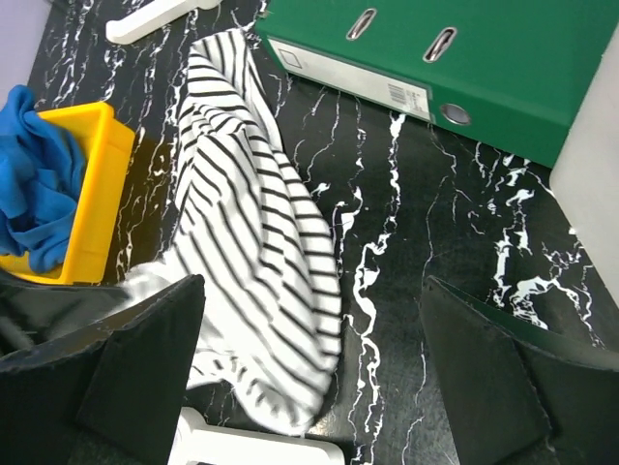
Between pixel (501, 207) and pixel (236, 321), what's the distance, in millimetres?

approx. 260 mm

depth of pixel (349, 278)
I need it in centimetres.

approx. 37.1 cm

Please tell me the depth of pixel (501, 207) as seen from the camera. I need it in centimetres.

approx. 32.9 cm

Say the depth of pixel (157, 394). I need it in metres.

approx. 0.106 m

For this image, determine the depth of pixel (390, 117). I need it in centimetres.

approx. 39.1 cm

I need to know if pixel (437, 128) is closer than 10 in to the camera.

no

